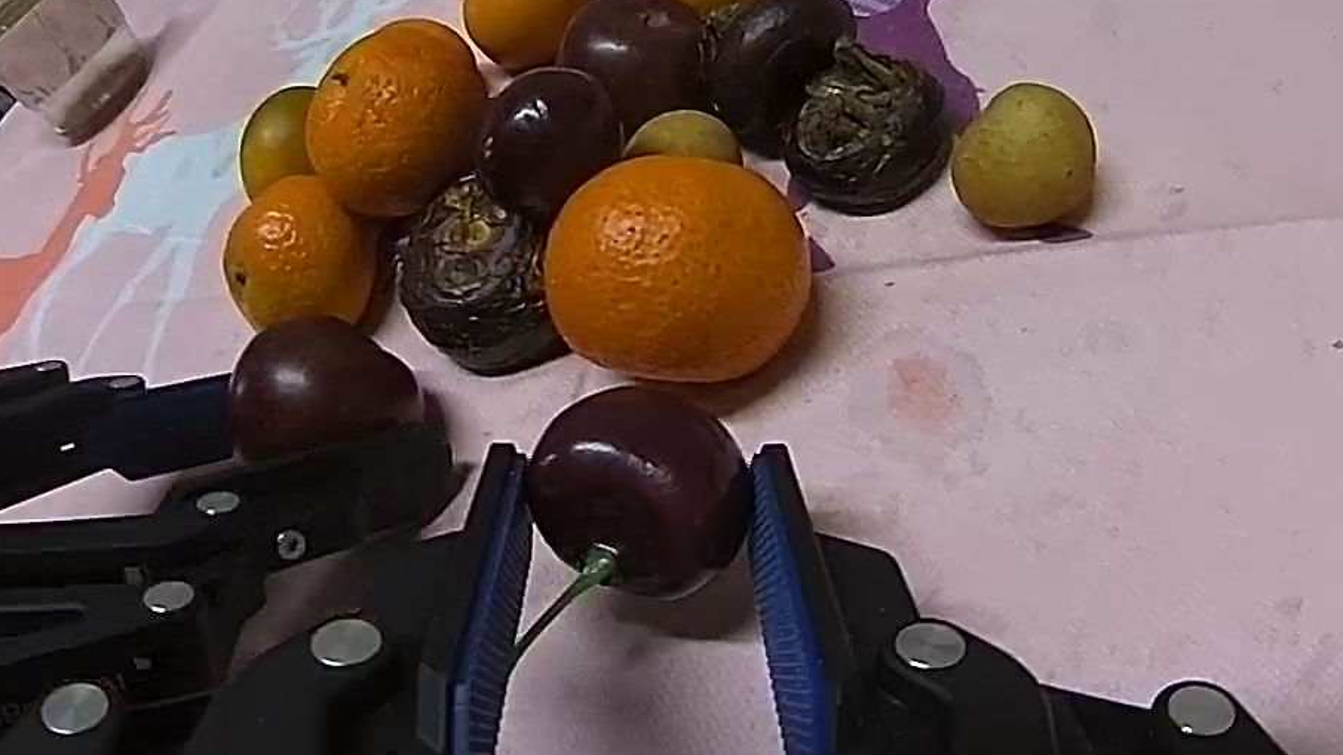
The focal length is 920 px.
If the arm must grab whichever item is horizontally nearer the left edge of the image, which does it take, the dark cherry @ (637, 509) or the small yellow fruit @ (1023, 153)?
Answer: the dark cherry
Would choosing the dark cherry @ (637, 509) be an error if the request was for whichever of the dark cherry @ (637, 509) and the small yellow fruit @ (1023, 153) is further left in the image?
Answer: no
